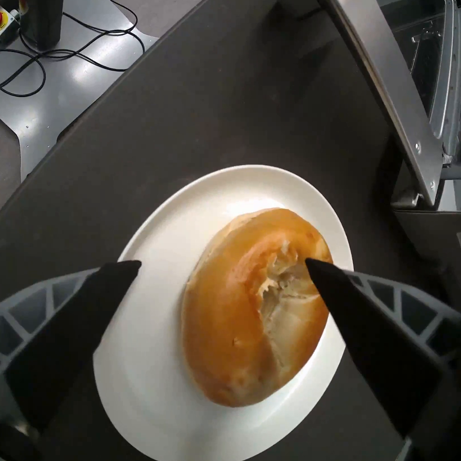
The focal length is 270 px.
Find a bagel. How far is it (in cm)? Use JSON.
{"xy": [237, 328], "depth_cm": 11.7}
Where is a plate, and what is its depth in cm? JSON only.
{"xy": [163, 309], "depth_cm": 13.6}
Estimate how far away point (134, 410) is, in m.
0.122
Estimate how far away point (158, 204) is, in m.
0.143
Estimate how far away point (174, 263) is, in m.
0.141
